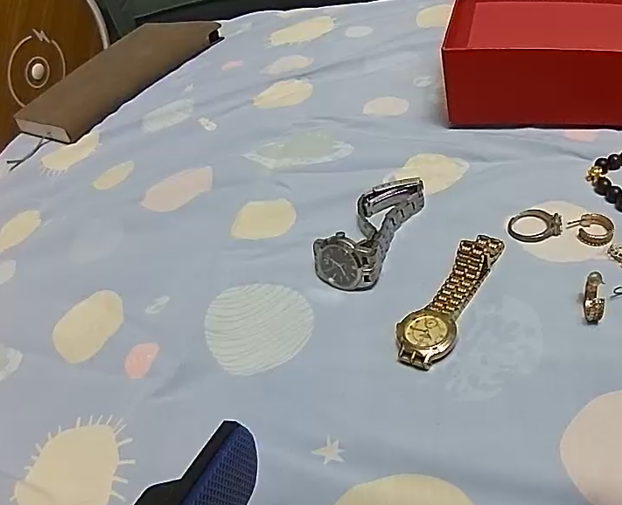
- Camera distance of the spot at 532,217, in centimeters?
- 23.4 cm
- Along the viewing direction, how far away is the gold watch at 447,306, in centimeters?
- 20.7 cm
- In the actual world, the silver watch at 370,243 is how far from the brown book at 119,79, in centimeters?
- 38.0 cm
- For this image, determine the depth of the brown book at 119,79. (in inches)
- 19.6 in
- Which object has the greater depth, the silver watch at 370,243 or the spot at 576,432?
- The silver watch at 370,243
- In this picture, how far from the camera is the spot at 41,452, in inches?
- 8.3 in
